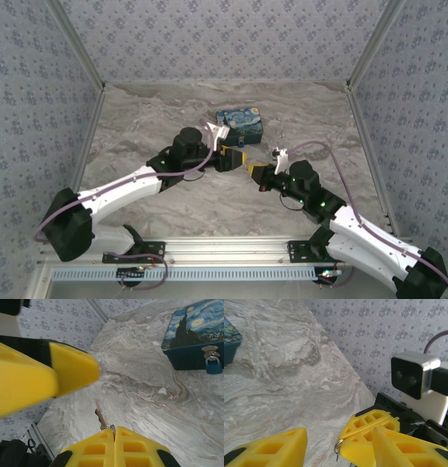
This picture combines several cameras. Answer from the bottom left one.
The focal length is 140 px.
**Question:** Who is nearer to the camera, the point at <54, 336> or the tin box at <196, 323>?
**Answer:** the tin box at <196, 323>

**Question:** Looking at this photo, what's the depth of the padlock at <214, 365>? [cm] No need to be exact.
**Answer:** 25 cm

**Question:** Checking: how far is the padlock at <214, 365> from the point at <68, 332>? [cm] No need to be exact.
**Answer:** 70 cm

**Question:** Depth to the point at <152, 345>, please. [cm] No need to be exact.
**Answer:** 43 cm

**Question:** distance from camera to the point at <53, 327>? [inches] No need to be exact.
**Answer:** 27 in

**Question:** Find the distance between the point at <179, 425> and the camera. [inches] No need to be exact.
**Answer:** 10 in

